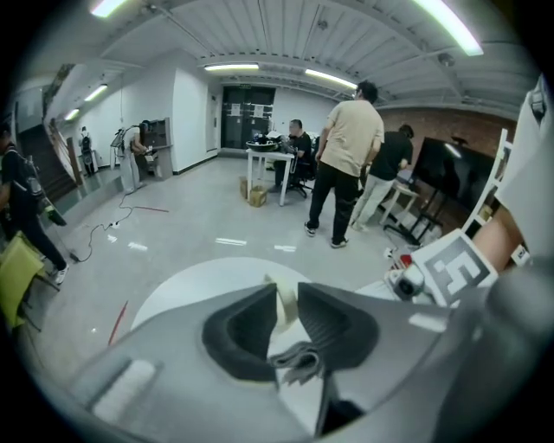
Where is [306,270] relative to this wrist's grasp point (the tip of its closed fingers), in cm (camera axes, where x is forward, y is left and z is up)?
(104.0, -19.7, -42.0)

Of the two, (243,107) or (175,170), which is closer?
(175,170)

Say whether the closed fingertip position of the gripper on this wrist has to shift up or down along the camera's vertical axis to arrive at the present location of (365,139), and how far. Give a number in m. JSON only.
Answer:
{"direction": "up", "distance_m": 0.757}

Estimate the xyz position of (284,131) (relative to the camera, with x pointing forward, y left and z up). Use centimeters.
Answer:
(416.6, 0.9, 312.7)

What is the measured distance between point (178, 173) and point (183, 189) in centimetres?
96.6

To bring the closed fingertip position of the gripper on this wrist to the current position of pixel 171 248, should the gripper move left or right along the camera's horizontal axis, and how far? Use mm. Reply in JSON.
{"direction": "left", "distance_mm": 1122}

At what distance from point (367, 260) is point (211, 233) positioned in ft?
5.861

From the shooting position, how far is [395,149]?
113.5cm

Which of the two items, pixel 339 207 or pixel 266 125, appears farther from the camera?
pixel 266 125

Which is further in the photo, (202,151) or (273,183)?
(202,151)

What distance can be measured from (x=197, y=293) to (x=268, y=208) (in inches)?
66.38

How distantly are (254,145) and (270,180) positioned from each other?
1458 millimetres

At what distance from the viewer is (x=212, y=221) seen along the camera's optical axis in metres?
1.478

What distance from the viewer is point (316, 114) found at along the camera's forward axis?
3.871m

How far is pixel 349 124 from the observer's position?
0.926m

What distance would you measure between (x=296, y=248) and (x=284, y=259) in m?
0.194

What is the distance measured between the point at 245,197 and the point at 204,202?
0.629m

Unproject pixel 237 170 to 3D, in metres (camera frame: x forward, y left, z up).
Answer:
(3.180, 1.223, 1.286)

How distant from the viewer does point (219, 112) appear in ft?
11.595

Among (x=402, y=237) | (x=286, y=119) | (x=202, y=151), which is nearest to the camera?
(x=402, y=237)

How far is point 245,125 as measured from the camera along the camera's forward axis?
413.0 cm

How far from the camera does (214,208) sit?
1.673m

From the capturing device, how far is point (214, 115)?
3.417 m

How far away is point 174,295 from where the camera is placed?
230mm

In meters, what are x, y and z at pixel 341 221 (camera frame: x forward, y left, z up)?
(1.283, -0.585, -0.019)

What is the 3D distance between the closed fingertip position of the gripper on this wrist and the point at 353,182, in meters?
1.240

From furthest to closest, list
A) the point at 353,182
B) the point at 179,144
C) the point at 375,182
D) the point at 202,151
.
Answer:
the point at 202,151
the point at 179,144
the point at 375,182
the point at 353,182
